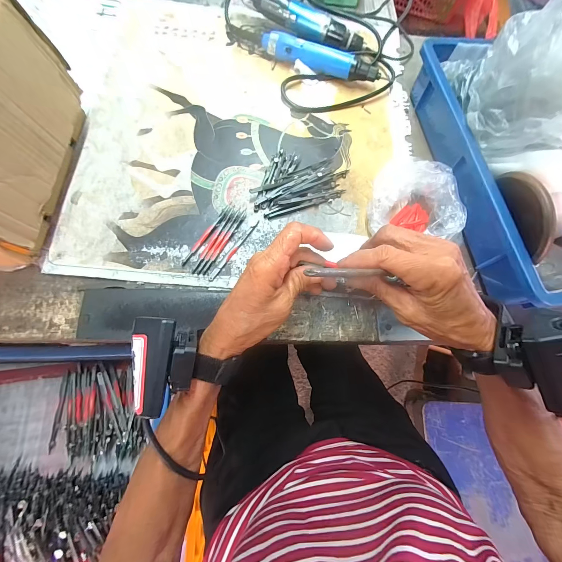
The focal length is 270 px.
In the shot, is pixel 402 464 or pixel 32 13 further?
pixel 32 13

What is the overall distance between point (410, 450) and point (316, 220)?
0.358 metres

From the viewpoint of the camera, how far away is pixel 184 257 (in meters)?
0.352

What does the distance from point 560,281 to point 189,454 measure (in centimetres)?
41.0

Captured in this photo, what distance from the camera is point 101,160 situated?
1.268 feet

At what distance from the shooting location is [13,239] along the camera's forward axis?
28.7 cm

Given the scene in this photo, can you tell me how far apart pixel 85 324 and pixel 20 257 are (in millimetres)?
109

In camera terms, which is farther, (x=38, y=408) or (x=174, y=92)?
(x=174, y=92)

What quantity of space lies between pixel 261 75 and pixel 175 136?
7.67 inches

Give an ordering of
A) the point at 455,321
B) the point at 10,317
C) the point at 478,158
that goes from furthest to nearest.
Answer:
the point at 478,158 → the point at 10,317 → the point at 455,321

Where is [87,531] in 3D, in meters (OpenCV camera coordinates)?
(-0.198, 0.256, 0.275)

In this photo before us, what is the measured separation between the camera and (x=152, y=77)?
44.2cm

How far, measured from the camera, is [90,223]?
353 mm

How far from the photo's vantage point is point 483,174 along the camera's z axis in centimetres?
33.9

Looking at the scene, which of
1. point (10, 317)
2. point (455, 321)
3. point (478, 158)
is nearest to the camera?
point (455, 321)

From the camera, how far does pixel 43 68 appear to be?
32.0 centimetres

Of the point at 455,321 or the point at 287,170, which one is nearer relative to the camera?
the point at 455,321

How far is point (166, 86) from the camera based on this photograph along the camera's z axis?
44.0cm

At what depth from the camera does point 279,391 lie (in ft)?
1.553

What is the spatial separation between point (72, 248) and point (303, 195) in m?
0.312

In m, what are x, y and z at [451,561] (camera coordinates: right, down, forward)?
(0.132, 0.216, 0.207)

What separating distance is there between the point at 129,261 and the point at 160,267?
0.039 metres

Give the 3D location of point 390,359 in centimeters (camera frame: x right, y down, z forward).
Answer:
(38.8, 28.0, 95.0)
